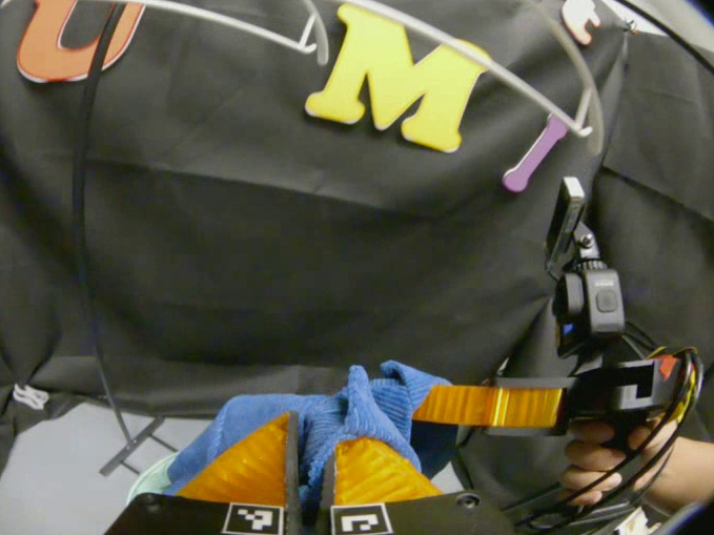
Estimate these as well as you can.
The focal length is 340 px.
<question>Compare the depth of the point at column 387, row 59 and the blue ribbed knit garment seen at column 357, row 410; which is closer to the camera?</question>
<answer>The blue ribbed knit garment seen at column 357, row 410 is in front.</answer>
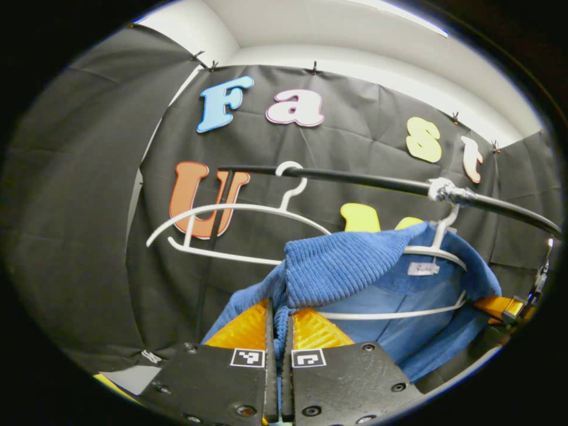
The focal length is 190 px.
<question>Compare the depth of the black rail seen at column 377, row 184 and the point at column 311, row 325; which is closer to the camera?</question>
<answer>The point at column 311, row 325 is in front.</answer>
